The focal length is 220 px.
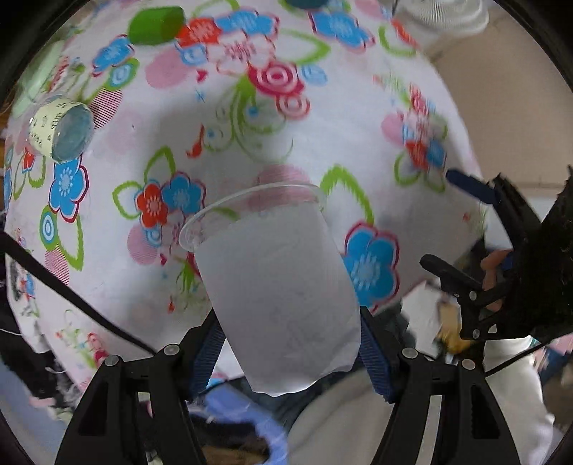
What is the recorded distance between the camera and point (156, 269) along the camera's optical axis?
0.571 ft

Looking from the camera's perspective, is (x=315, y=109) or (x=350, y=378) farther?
(x=350, y=378)

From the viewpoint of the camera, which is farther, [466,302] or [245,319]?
[466,302]

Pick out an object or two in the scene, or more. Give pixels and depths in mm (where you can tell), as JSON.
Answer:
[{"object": "floral tablecloth", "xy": [250, 136], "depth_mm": 167}, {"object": "frosted clear plastic cup", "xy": [279, 286]}]

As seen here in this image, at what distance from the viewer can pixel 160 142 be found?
6.12 inches

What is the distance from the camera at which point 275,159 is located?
0.568 ft

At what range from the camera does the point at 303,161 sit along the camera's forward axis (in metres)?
0.18

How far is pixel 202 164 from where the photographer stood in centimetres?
16.5

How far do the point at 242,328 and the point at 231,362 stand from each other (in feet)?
0.51

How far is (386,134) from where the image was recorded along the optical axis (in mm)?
181

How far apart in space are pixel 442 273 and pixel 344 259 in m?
0.09

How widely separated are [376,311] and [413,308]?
1.09 metres

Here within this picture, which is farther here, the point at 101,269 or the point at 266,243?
the point at 101,269

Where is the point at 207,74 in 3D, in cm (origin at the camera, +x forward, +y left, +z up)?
(14.9, 7.6, 16.5)

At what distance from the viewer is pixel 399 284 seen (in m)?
0.21

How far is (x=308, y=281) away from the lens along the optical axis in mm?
75

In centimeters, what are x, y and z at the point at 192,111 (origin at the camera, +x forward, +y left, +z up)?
(15.5, 8.5, 12.3)

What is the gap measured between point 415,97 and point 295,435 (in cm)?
58.2
